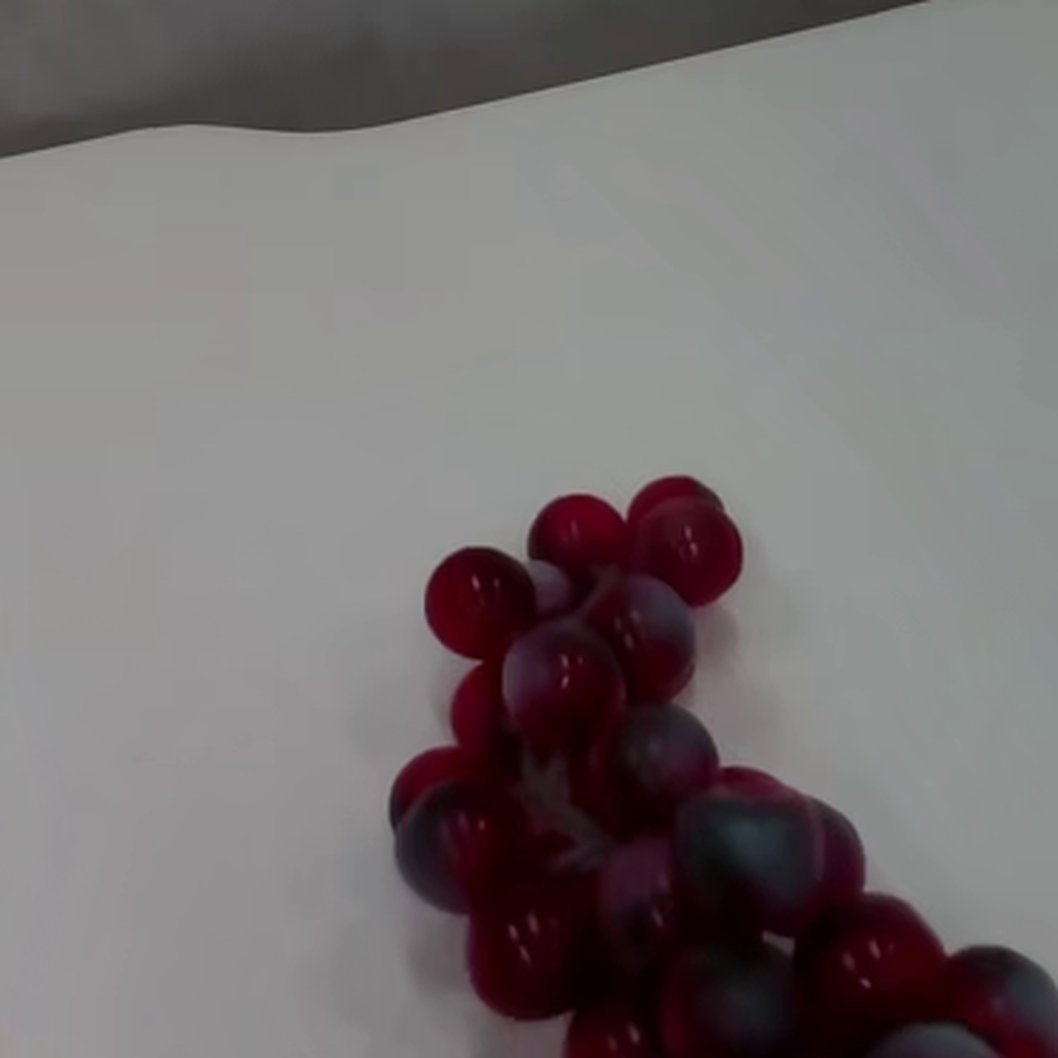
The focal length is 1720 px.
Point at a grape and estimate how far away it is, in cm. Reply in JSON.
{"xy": [479, 592], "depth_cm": 28.0}
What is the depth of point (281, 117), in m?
0.47
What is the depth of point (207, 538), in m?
0.34
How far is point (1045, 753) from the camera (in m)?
0.28
